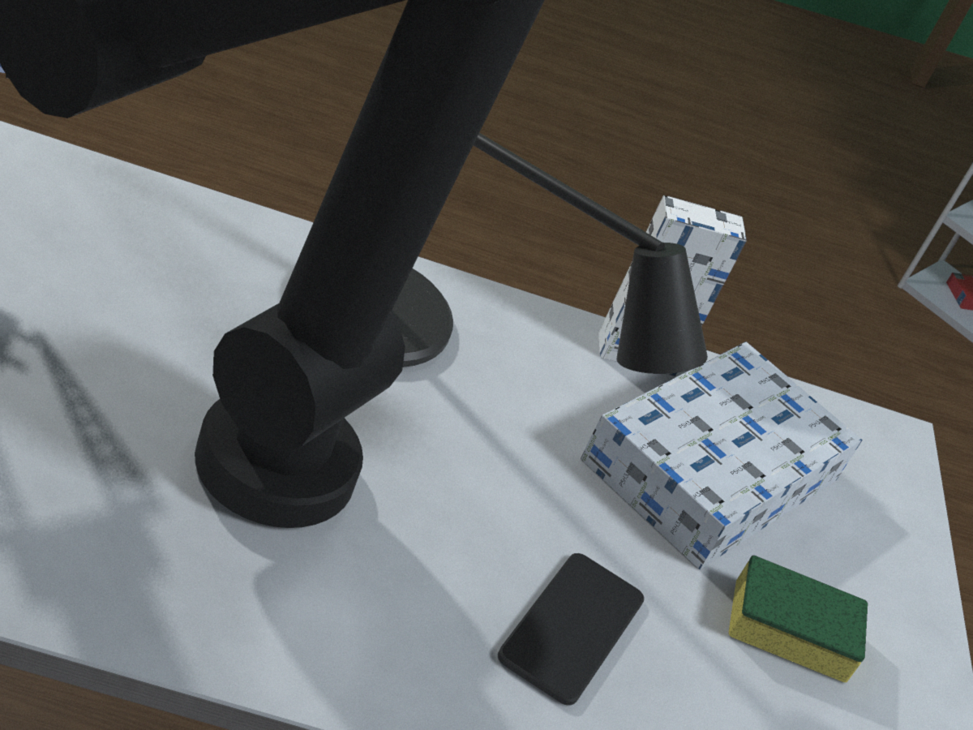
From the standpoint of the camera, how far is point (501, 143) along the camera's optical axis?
3326 millimetres

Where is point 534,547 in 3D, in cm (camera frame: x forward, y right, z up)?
(137.0, 4.1, -15.4)

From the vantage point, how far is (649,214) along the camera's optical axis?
330.2 centimetres

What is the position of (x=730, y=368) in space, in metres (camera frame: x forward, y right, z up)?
(1.546, 0.233, -0.003)

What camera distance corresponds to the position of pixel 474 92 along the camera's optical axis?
3.432 ft

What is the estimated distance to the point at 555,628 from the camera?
4.259 ft

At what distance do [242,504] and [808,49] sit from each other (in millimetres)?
3140

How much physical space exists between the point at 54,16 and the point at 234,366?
0.992 feet

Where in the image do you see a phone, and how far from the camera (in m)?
(571,629), 1.303 m

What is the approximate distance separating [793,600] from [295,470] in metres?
0.435

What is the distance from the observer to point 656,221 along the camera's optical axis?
1512 mm

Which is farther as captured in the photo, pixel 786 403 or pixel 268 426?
pixel 786 403

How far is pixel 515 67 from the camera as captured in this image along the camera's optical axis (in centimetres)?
357.6

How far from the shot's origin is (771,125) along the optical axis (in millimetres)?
3749

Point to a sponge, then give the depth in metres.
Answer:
[799, 619], 1.353 metres

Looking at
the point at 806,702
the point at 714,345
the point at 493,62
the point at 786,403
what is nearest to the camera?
the point at 493,62

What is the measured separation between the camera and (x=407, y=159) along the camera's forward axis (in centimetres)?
108.0

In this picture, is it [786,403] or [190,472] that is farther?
[786,403]

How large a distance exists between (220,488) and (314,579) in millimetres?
104
